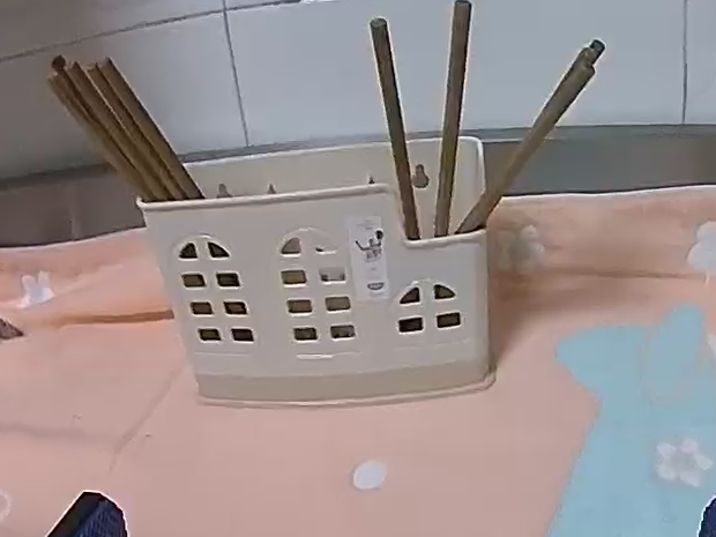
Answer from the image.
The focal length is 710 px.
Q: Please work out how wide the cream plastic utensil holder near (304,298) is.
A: around 18.7 centimeters
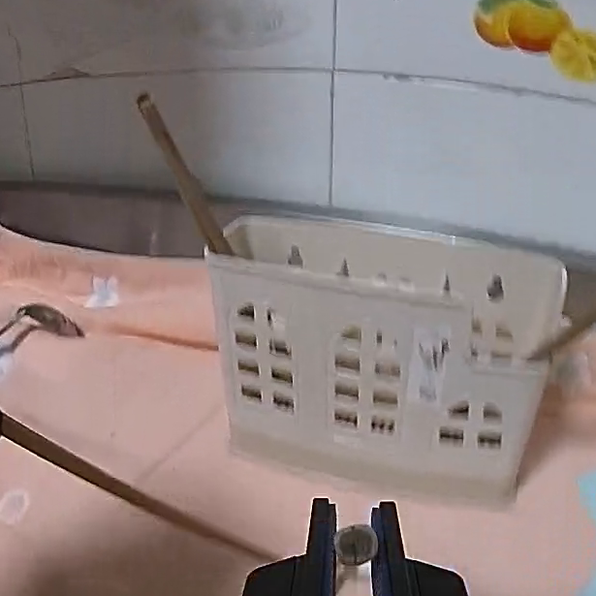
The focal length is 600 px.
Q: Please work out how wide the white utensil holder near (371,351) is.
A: around 18.5 centimeters
